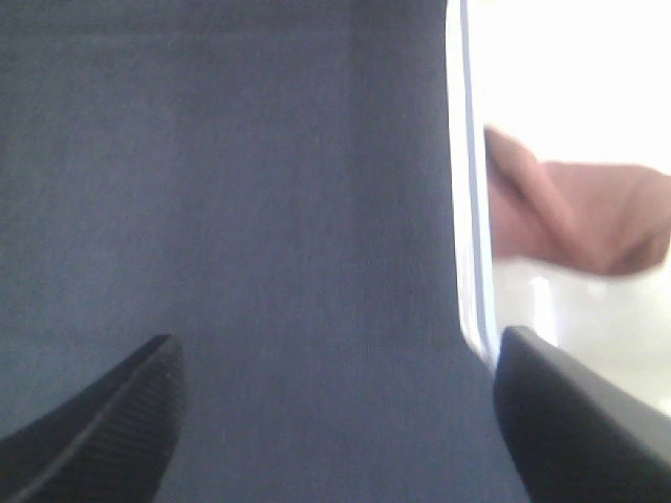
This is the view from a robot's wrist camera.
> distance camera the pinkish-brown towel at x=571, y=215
Around 43 cm.
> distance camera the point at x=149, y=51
Around 50 cm.
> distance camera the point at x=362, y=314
Around 44 cm.
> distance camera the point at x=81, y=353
Around 46 cm.
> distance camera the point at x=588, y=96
Around 44 cm.
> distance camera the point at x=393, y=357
Around 43 cm.
